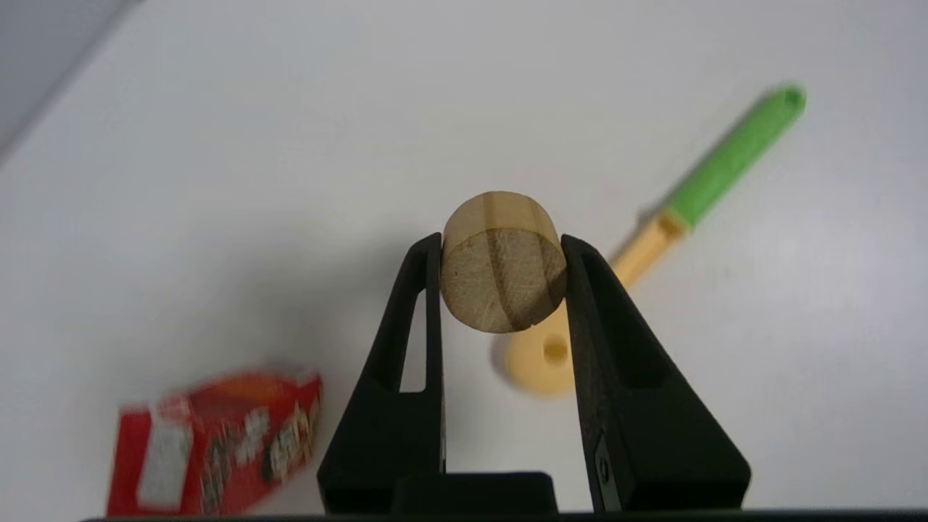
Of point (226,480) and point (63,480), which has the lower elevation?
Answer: point (63,480)
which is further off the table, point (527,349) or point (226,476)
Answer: point (226,476)
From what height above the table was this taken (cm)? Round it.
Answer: 22
